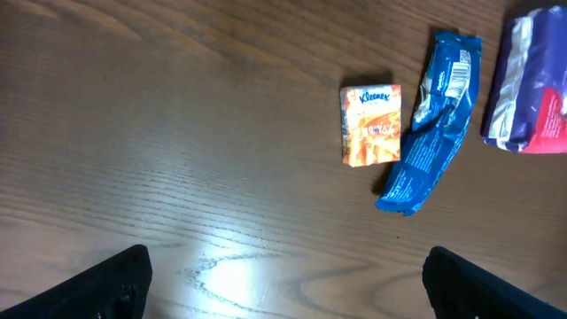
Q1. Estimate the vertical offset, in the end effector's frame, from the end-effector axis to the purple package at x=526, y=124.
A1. down 0.9 inches

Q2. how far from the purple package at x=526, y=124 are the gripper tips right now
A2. 12.8 inches

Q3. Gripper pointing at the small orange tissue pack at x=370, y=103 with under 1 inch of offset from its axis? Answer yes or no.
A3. no

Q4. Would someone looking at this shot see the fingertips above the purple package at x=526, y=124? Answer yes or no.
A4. no

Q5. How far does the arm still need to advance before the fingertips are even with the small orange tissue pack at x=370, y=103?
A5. 7.3 inches

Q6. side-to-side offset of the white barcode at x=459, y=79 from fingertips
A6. right 6.5 inches

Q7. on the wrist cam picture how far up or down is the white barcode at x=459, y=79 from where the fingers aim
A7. up 0.9 inches

